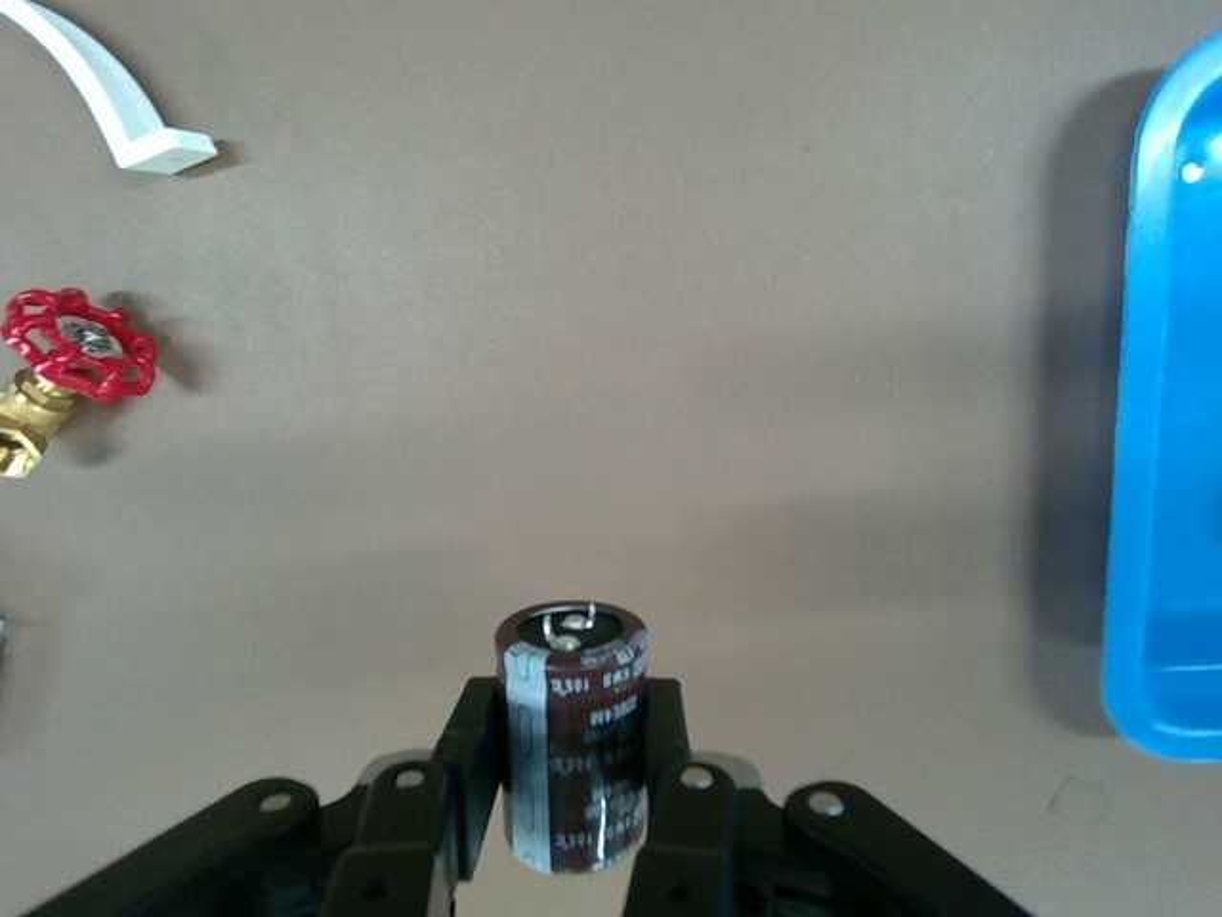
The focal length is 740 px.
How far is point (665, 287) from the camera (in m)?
0.289
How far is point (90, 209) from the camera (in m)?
0.295
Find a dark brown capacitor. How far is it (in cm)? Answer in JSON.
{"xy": [575, 765], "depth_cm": 13.8}
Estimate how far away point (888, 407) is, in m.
0.295
